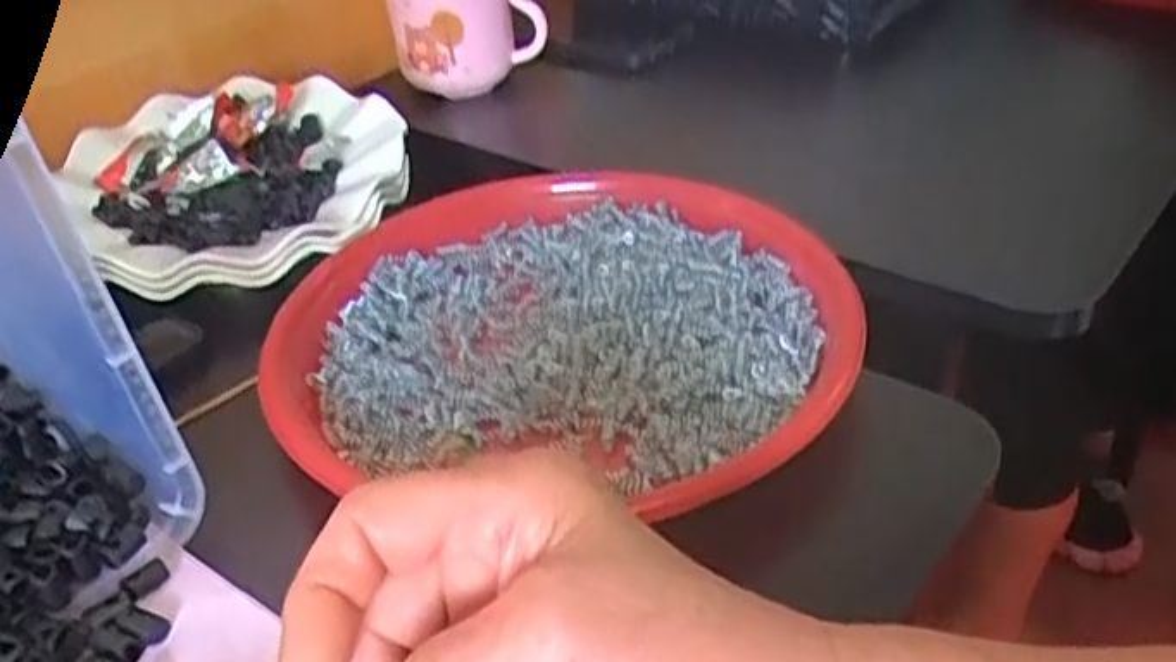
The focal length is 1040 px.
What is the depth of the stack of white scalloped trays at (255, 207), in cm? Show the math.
Opposite edges: (67, 203), (407, 123)
Actual size ≈ 18.3 cm
Size in the image = sqrt((407 - 67)^2 + (203 - 123)^2) = 349 px
Distance = focal length * actual size / size in the image = 1040 * 18.3 / 349 = 54.5 cm
